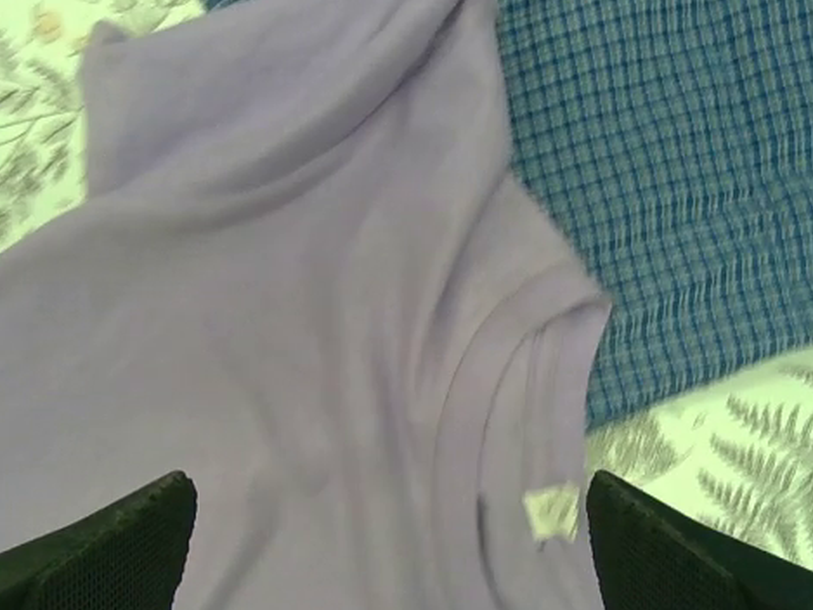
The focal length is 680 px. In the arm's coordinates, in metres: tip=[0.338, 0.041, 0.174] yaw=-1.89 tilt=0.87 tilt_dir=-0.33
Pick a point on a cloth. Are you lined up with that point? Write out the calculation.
Cloth: pixel (307, 300)
Spot straight below the gripper: (389, 440)
Offset right in the picture ≈ -0.038 m
Offset up in the picture ≈ 0.065 m
Picture right, in the arm's axes = (cos(yaw), sin(yaw)) = (cos(-1.89), sin(-1.89)) = (-0.314, -0.949)
Picture up, in the arm's axes = (-sin(yaw), cos(yaw)) = (0.949, -0.314)
Move = offset right × picture right + offset up × picture up = -0.038 × (-0.314, -0.949) + 0.065 × (0.949, -0.314) = (0.074, 0.016) m
Goal = tip + move = (0.338, 0.041) + (0.074, 0.016) = (0.412, 0.057) m
Length of the move = √(0.074² + 0.016²) = 0.076 m
Lined up (within 0.02 m)? 0.076 ≥ 0.02, so no
